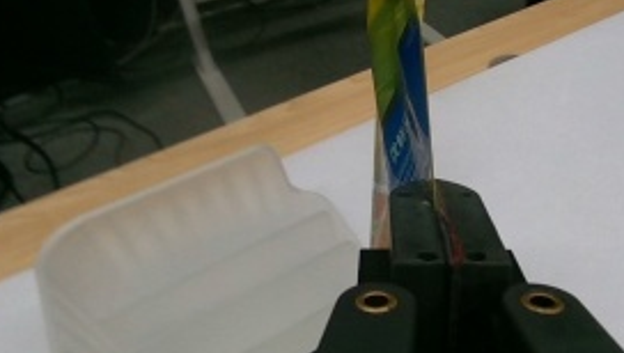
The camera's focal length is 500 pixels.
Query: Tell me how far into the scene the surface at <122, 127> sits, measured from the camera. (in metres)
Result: 1.674 metres.
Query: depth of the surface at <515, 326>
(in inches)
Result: 2.5 inches.
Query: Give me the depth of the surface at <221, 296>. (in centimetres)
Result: 25.1 centimetres.
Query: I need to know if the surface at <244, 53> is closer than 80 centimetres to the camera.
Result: No.
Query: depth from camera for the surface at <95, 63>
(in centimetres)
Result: 176.3 centimetres.
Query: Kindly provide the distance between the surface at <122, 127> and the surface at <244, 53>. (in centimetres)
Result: 46.9 centimetres.
